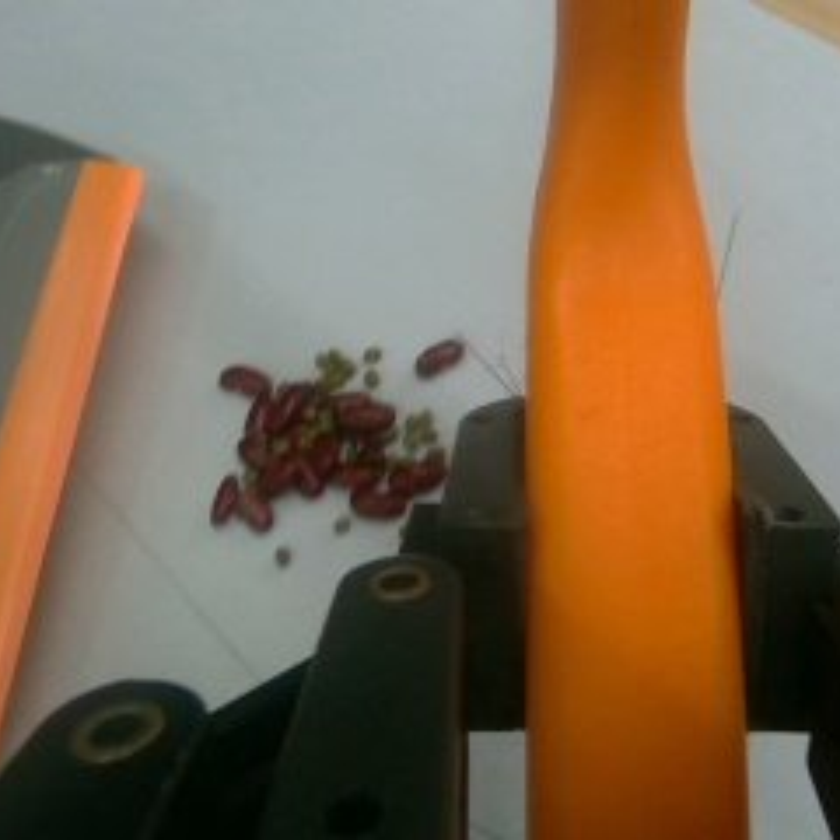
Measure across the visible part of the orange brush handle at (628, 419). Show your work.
Physical size: about 2.2 cm
Opposite edges: (527, 423), (723, 417)
Size in the image = sqrt((723 - 527)^2 + (423 - 417)^2) = 196 px
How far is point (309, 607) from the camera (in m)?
0.197
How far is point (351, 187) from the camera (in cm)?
26.3
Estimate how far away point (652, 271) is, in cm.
9.1
